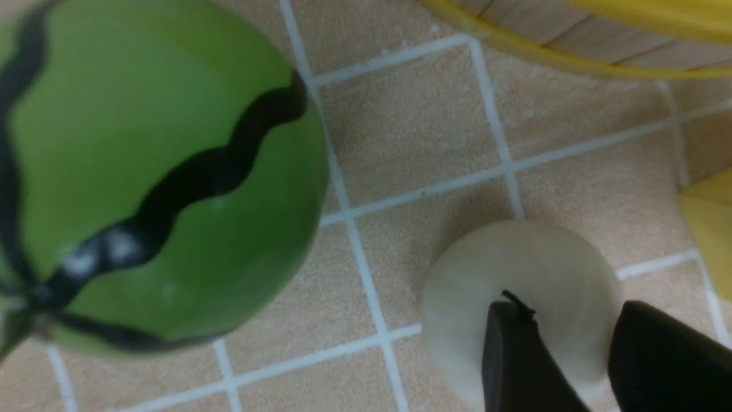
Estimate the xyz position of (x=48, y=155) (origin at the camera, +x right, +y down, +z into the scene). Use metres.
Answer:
(-0.046, -0.008, 0.075)

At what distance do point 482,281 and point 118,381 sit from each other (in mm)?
113

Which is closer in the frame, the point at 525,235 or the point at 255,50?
the point at 255,50

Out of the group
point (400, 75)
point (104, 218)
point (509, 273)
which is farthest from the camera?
point (400, 75)

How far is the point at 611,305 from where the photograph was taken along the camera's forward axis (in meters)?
0.121

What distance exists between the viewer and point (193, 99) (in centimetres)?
8.1

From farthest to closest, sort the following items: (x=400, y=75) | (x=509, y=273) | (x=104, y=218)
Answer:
(x=400, y=75) > (x=509, y=273) > (x=104, y=218)

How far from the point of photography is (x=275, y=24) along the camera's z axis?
146 millimetres

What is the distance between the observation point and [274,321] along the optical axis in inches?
6.04

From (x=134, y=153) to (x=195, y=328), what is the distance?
3.2cm

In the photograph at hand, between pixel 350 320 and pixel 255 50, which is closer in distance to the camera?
pixel 255 50

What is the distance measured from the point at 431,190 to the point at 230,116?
77 millimetres

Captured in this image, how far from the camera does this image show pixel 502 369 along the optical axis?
9.0 centimetres

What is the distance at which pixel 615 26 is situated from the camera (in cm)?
10.7

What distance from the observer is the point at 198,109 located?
0.266 feet

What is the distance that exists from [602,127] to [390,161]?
0.061 m

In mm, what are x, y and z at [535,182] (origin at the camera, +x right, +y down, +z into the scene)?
(48, -9, 149)

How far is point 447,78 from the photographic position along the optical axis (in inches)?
5.77

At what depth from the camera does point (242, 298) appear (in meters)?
0.094

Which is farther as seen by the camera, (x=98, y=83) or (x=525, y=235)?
(x=525, y=235)

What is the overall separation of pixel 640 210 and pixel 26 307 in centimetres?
14.8

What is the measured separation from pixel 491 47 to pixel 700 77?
0.057 metres

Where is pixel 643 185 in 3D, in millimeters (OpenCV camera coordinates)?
(78, -8, 148)
